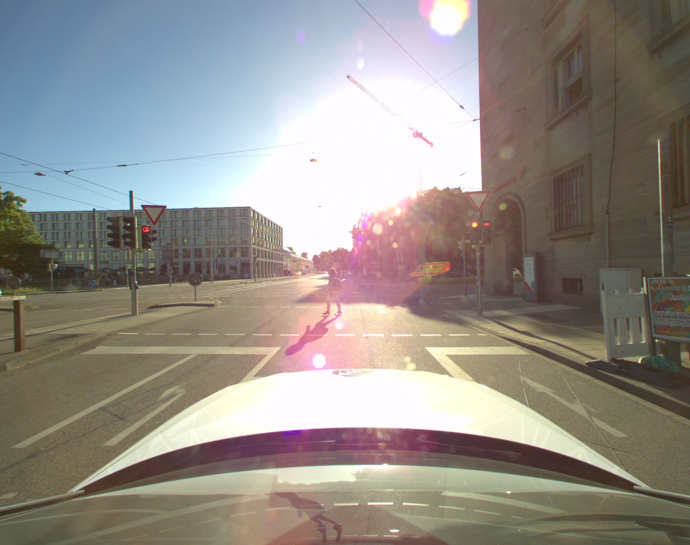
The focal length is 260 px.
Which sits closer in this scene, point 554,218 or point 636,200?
point 636,200

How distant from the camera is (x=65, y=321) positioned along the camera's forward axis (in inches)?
350

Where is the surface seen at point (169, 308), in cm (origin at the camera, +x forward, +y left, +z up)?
(1093, 764, -156)

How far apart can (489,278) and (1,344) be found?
17.4m

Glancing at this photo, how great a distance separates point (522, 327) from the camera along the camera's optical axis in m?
6.67

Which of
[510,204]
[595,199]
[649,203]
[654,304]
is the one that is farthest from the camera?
[510,204]

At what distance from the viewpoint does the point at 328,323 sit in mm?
7790

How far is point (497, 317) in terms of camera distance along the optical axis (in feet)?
26.7

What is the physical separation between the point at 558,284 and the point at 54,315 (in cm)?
1951

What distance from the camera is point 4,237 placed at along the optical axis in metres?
35.7

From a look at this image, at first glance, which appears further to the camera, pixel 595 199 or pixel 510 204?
pixel 510 204

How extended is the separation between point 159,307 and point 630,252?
55.8 ft

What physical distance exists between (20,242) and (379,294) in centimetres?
5351

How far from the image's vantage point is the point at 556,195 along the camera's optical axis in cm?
928

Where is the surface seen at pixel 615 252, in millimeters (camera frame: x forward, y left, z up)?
(7332, -7530, 505)

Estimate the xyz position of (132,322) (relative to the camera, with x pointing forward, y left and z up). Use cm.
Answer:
(791, 665, -157)

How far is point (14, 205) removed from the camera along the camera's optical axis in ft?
134

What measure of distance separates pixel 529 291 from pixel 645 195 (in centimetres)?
472

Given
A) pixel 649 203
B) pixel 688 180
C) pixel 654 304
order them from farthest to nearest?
1. pixel 649 203
2. pixel 688 180
3. pixel 654 304

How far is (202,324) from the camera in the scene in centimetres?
787

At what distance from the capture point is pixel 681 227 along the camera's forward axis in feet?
19.1

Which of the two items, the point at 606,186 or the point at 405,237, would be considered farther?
the point at 405,237

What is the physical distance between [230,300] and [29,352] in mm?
9286
